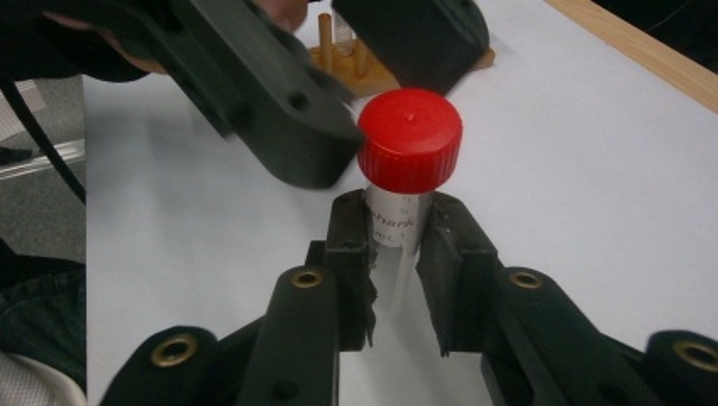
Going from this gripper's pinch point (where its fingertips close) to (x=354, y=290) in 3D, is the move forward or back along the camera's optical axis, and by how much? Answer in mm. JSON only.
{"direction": "back", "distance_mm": 35}

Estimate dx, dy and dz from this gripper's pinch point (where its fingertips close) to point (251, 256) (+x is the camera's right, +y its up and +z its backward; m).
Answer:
(-0.076, -0.027, -0.119)

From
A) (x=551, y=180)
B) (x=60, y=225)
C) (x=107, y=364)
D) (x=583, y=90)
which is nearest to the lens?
(x=107, y=364)

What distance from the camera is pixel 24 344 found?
0.851 feet

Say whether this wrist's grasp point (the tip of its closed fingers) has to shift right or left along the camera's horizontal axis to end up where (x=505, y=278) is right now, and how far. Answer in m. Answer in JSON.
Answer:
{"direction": "right", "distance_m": 0.019}

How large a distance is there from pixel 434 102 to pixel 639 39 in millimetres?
496

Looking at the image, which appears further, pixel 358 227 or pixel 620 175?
pixel 620 175

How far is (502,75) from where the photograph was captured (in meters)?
0.35

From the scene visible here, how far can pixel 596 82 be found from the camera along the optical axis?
1.133 ft

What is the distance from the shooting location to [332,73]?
321mm

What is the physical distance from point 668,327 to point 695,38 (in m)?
1.50

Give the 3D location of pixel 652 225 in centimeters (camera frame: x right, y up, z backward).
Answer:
(20.0, -1.6, -24.9)

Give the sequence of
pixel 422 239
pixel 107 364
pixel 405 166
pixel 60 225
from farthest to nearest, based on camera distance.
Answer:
pixel 60 225 > pixel 107 364 > pixel 422 239 > pixel 405 166

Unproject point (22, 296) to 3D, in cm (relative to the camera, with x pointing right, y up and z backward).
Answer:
(-25.7, -7.2, -28.0)

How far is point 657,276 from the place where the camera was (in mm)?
227

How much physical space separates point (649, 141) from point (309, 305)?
34.8 centimetres

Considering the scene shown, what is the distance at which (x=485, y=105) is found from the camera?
0.32 m

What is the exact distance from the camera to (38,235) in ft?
3.26

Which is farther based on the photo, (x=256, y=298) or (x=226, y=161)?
(x=226, y=161)

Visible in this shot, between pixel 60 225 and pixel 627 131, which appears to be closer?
pixel 627 131

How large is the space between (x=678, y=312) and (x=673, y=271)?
1.09 inches

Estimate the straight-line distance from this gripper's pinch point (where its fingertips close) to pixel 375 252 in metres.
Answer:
0.02

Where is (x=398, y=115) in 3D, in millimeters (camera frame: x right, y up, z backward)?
(8, 18, -77)

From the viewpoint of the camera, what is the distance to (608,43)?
42.2cm

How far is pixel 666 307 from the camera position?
0.21 meters

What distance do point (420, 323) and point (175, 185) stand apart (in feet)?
0.64

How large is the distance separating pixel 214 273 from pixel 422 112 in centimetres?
18.8
